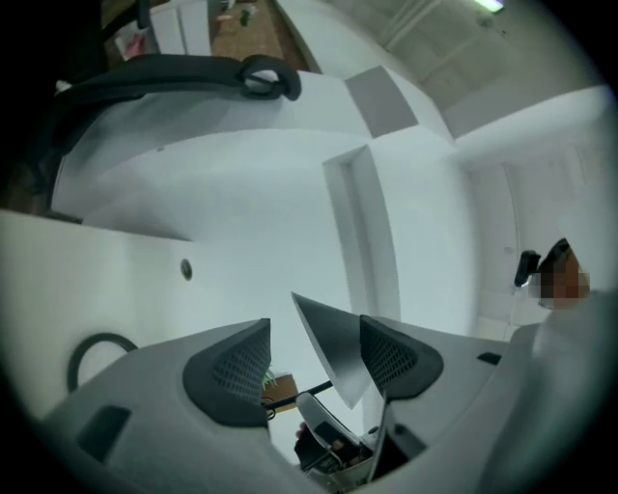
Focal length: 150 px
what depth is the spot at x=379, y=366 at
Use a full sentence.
In camera coordinates, the spot at x=379, y=366 has a depth of 2.6 inches.
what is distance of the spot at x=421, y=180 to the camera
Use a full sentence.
From the lens, the spot at x=421, y=180 is about 20.5 inches away.
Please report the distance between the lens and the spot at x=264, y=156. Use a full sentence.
The camera's distance to the spot at x=264, y=156 comes out to 18.4 inches.
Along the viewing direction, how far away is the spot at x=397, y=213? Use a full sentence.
The estimated depth of the spot at x=397, y=213 from the camera is 20.5 inches.
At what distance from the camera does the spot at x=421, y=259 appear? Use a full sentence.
From the look of it, the spot at x=421, y=259 is 21.8 inches from the camera.
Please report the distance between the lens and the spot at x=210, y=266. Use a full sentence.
The distance between the lens and the spot at x=210, y=266 is 17.4 inches.
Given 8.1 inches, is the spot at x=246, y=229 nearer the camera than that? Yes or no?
no
